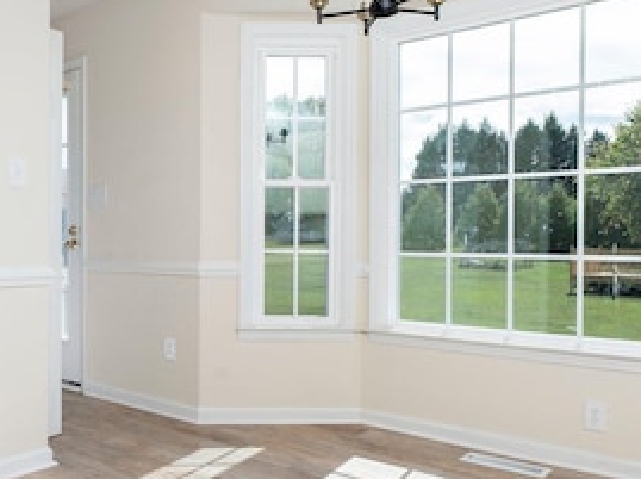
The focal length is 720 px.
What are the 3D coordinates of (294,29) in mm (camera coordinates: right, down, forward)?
(-176, -1182, 4135)

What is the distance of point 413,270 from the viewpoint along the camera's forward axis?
408 cm

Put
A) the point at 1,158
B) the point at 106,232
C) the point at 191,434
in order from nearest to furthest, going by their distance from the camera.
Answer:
the point at 1,158, the point at 191,434, the point at 106,232

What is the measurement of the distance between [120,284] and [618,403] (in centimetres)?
275

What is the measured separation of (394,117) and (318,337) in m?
1.28

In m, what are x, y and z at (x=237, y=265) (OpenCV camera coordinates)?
(-0.49, 0.15, 4.08)

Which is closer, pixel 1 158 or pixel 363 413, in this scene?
pixel 1 158

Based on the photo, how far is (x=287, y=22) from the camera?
413 centimetres

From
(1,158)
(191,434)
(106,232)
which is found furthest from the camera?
(106,232)

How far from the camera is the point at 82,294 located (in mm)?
4597

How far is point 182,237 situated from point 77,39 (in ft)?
5.49

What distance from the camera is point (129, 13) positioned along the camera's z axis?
437cm

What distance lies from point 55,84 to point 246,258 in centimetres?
141

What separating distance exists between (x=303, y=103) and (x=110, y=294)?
169 cm

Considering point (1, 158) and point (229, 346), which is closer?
point (1, 158)

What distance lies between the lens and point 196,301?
4.05m

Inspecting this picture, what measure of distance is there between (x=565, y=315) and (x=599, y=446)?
0.59 meters

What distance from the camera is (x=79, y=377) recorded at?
182 inches

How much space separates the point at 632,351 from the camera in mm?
3482

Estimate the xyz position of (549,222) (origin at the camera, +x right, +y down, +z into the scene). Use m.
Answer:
(1.03, -0.07, 3.69)

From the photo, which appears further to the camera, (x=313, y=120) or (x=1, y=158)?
(x=313, y=120)

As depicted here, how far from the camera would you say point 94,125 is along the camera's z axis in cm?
454

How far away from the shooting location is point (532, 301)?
12.2 feet
